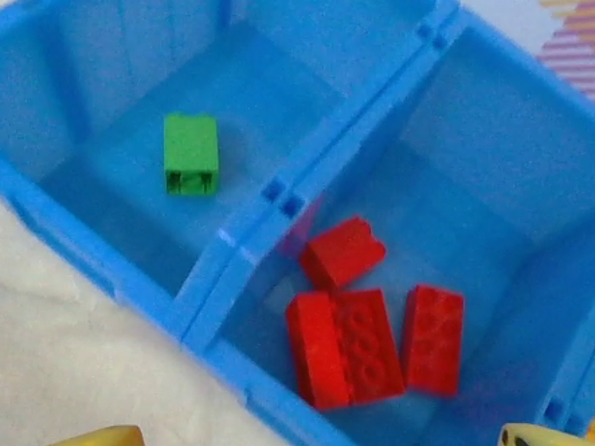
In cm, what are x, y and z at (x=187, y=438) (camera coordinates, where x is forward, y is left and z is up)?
(28.5, 6.1, -11.9)

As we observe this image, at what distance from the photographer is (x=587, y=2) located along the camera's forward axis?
353 mm

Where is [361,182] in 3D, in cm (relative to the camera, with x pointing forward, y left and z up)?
(35.9, -4.4, 2.7)

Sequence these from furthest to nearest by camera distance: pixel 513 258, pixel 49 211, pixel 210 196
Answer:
pixel 513 258 → pixel 210 196 → pixel 49 211

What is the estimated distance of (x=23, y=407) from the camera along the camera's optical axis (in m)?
0.276

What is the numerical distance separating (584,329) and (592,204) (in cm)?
11.4

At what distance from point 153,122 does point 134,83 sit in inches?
1.06

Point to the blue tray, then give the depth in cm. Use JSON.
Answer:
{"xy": [280, 192], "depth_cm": 23.6}

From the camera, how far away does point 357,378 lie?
0.968ft

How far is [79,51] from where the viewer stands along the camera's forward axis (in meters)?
0.295

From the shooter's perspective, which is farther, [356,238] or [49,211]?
[356,238]

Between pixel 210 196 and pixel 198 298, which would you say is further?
pixel 210 196

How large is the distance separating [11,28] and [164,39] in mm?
123

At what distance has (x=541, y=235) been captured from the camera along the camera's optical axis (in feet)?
1.173

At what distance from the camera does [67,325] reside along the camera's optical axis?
298mm

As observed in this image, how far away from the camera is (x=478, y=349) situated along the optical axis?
32.4 centimetres

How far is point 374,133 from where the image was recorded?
0.269 meters

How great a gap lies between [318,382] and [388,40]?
216mm
